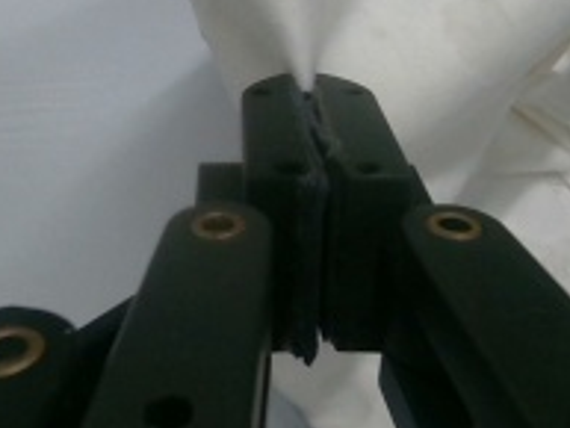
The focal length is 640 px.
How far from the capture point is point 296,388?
159mm

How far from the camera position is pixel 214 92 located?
0.194 meters

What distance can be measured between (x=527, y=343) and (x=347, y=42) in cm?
9.0

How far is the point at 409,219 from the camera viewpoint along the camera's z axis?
0.272 ft

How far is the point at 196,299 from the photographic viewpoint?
0.224 ft

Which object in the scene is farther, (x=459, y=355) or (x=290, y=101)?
(x=290, y=101)

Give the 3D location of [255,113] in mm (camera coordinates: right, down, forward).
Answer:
(-5, -17, 105)

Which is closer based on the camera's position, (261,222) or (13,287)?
(261,222)

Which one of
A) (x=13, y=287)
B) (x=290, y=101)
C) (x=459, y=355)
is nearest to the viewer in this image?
(x=459, y=355)

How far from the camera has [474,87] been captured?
14.9 cm

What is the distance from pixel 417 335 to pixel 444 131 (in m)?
0.079

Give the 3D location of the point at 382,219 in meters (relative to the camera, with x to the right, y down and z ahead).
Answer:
(0.013, 0.001, 0.088)

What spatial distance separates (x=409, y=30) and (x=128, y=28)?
99 millimetres

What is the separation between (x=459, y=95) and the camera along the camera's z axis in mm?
146

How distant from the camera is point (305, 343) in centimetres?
9.3

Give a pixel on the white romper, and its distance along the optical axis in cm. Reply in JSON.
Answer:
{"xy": [459, 30], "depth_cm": 14.8}

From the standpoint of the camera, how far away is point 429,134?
0.471ft

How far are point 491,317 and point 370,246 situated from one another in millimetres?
24
